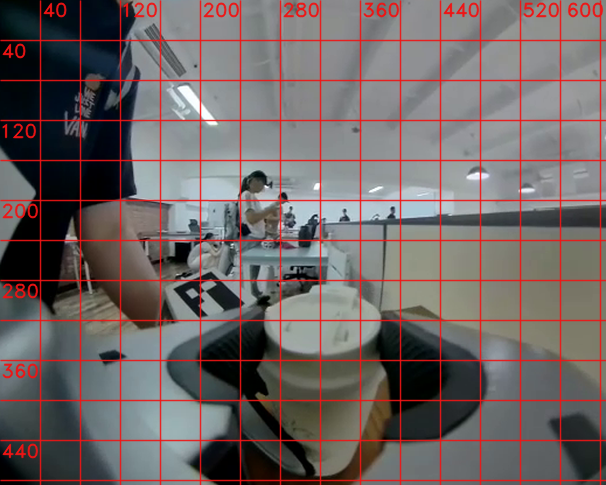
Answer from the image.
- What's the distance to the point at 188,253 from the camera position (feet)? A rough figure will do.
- roughly 13 feet
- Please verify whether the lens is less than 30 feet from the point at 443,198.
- yes
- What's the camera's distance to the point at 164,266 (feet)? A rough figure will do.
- roughly 12 feet
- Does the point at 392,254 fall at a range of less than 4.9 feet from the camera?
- yes
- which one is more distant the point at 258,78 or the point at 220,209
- the point at 220,209
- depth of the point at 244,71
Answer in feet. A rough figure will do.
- roughly 7 feet
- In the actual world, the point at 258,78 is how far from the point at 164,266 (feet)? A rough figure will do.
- roughly 14 feet
